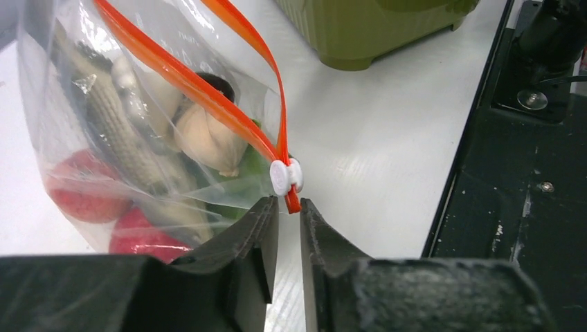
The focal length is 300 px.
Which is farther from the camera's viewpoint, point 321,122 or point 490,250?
point 321,122

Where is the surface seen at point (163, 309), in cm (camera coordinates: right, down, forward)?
(-1.6, 1.7, 3.7)

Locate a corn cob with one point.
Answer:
(118, 124)

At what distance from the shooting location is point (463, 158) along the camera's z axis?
314mm

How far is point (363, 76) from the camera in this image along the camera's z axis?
0.384m

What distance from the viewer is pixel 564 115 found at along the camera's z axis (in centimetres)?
32.2

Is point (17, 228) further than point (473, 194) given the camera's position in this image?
Yes

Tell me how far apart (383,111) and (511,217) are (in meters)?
0.169

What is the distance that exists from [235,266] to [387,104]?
0.331m

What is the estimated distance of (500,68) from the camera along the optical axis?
36.3cm

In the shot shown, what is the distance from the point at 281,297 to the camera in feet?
0.875

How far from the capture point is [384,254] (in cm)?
27.6

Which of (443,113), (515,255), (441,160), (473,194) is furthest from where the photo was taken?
(443,113)

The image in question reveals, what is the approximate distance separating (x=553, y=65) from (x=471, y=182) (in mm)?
187

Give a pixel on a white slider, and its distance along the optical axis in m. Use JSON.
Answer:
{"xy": [285, 176], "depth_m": 0.131}

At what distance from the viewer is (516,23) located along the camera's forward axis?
396 mm

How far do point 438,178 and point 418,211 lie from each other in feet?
0.148

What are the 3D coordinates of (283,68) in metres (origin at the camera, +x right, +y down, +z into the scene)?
(-0.019, -0.137, 0.405)

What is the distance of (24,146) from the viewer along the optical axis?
38.9cm
